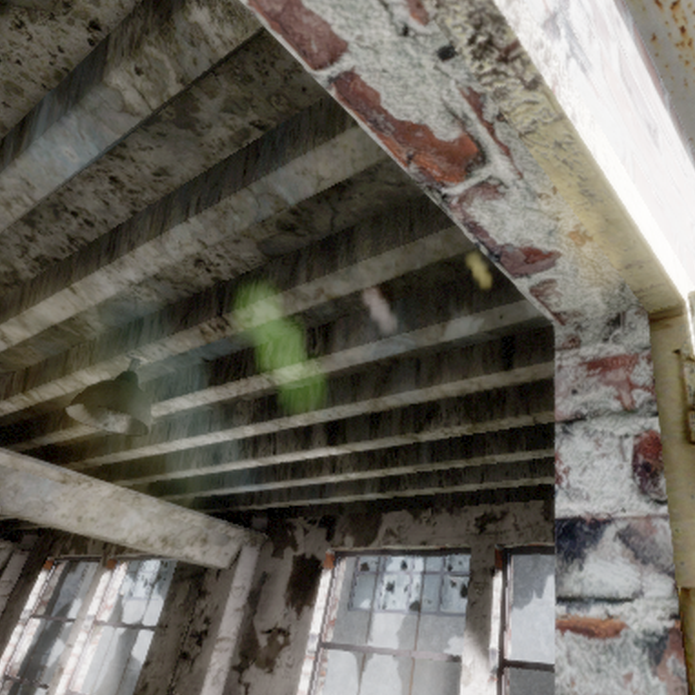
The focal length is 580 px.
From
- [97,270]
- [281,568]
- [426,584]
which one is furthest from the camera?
[426,584]

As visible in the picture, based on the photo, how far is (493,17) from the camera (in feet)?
2.33

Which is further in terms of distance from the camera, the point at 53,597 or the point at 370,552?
the point at 53,597

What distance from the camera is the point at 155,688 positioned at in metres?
7.06

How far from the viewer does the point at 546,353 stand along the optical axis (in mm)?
2747

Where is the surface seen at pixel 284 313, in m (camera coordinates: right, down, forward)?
(-0.28, -0.17, 2.82)

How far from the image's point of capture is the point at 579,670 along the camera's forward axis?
3.36ft

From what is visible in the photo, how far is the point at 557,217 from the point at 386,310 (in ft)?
6.02

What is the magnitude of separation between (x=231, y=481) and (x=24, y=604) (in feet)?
20.2

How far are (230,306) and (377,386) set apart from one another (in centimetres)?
104

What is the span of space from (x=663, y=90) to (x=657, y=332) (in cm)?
104

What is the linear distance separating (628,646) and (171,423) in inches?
174

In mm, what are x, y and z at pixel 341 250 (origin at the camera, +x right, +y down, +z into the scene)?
(-16, -413, 2424)

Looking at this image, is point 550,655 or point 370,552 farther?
point 550,655

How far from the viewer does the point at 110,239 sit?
109 inches

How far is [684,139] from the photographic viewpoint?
5.95 feet

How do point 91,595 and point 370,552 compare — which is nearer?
point 370,552

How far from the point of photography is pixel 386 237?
7.38ft

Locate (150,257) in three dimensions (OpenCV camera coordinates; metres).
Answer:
(-0.82, -0.40, 2.62)

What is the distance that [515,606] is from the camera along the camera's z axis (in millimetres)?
14818

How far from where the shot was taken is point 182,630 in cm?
720

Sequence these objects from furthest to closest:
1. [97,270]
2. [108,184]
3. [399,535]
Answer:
[399,535] > [97,270] > [108,184]

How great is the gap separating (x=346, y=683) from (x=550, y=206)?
1900cm
